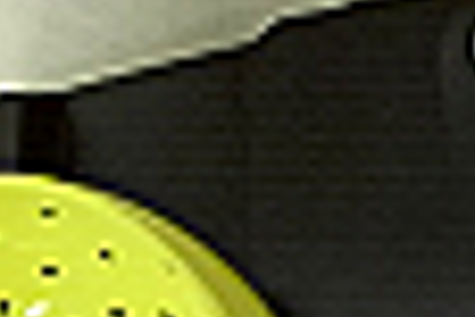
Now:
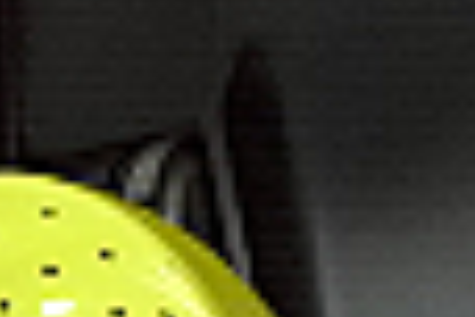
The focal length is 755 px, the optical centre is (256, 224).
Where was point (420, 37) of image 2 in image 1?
out of view
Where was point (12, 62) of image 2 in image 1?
hidden
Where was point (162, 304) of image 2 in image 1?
moved
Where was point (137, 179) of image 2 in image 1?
out of view
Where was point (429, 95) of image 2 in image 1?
out of view
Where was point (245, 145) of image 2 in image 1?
out of view
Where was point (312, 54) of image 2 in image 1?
out of view
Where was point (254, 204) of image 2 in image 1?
out of view
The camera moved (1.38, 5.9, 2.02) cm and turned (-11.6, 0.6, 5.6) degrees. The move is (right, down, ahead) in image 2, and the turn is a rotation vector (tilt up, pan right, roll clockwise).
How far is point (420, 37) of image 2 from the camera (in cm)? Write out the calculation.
Same point in image 1: out of view, so can't triangulate
Depth by eye ≈ 40.4 cm
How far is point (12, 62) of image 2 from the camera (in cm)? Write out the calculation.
Same point in image 1: hidden, so can't triangulate
Depth by eye ≈ 54.9 cm
